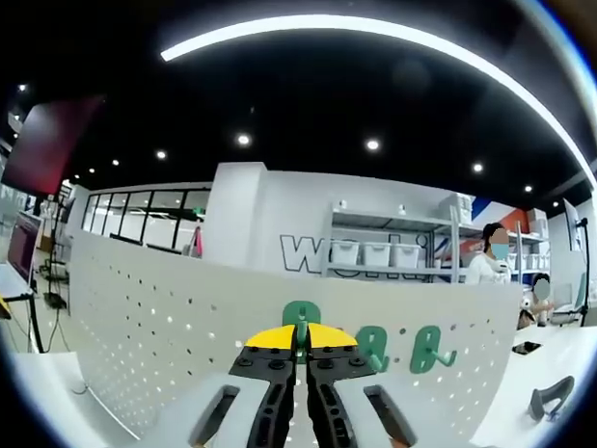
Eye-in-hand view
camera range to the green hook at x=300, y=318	12.1cm.
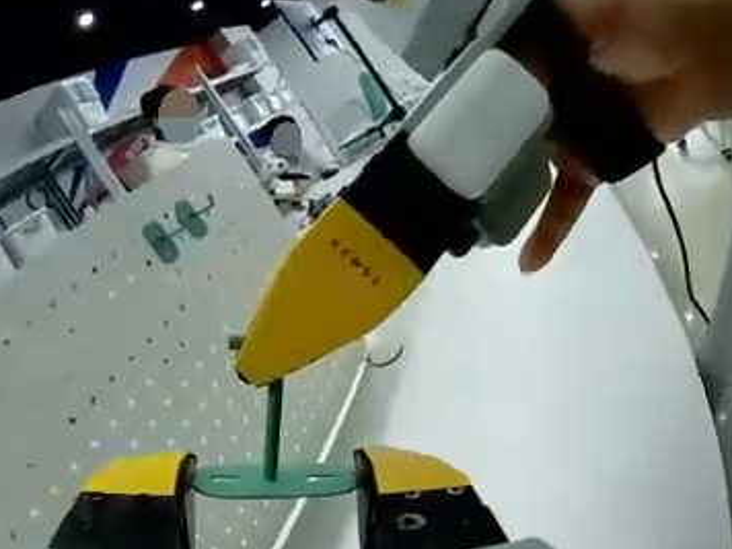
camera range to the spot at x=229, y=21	455.9cm.
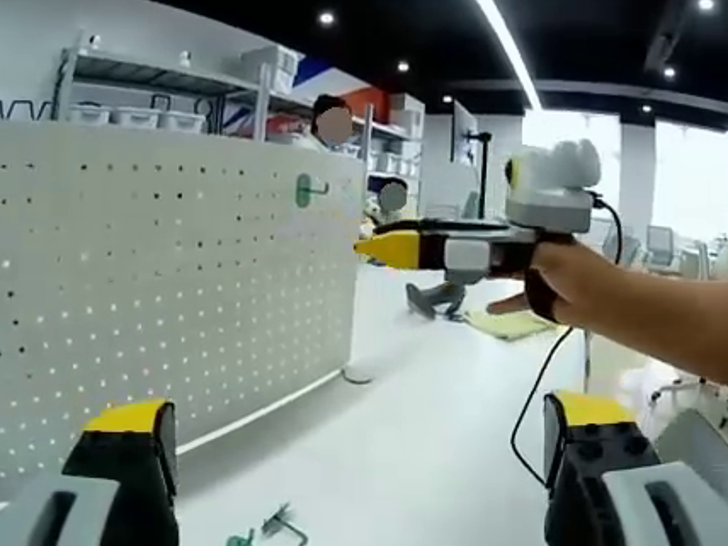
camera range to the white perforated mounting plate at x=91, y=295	25.5cm.
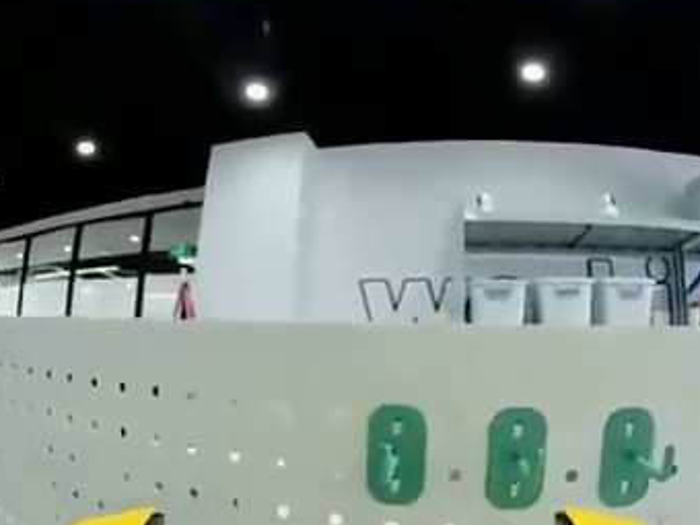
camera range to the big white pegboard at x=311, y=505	17.5cm.
